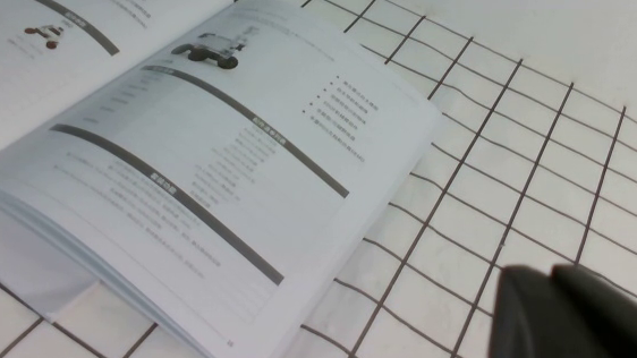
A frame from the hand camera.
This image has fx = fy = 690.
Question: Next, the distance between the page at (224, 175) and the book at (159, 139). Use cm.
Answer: My estimate is 4.7 centimeters.

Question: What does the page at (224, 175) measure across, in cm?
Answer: Maybe 19.9 centimeters.

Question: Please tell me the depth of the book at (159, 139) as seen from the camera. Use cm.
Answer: About 42.6 centimeters.

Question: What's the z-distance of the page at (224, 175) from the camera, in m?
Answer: It's roughly 0.422 meters from the lens.

